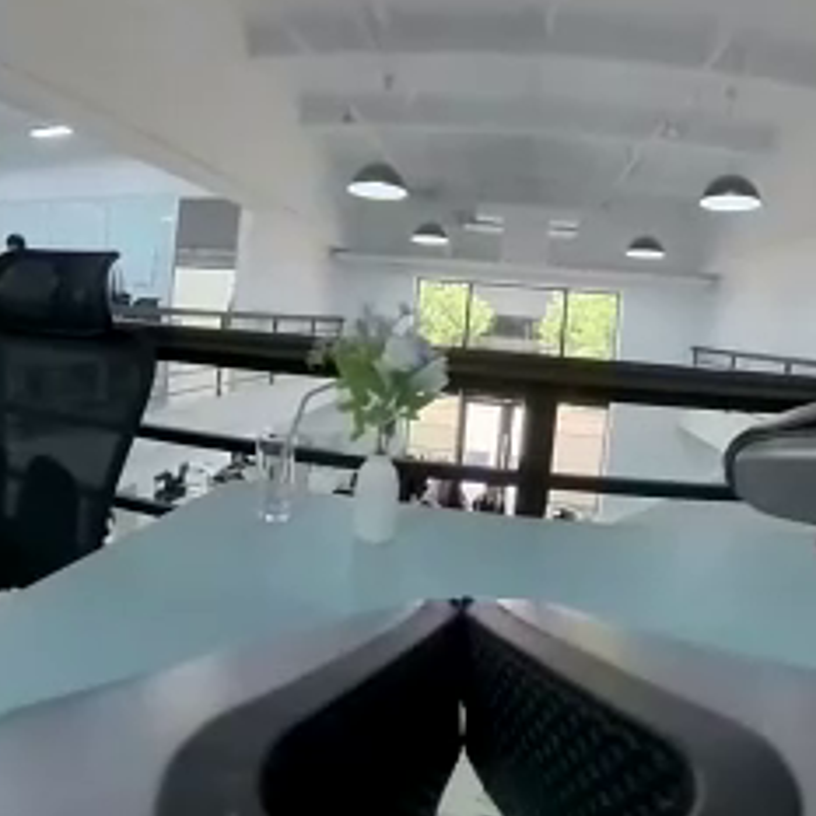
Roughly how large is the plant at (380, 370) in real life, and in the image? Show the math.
True size ≈ 15.5 cm
Endpoints: (349, 325), (412, 418)
Size in pixels = √((412 − 349)² + (418 − 325)²) = 112 px
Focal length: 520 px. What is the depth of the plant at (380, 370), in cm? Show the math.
Depth = focal length × true size / size in pixels = 520 × 15.5 / 112 = 72.0 cm
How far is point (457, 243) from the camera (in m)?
6.63
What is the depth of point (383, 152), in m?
6.28
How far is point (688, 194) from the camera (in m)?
5.84
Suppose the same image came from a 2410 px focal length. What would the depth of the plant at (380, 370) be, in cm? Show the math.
Depth = focal length × true size / size in pixels = 2410 × 15.5 / 112 = 333.5 cm
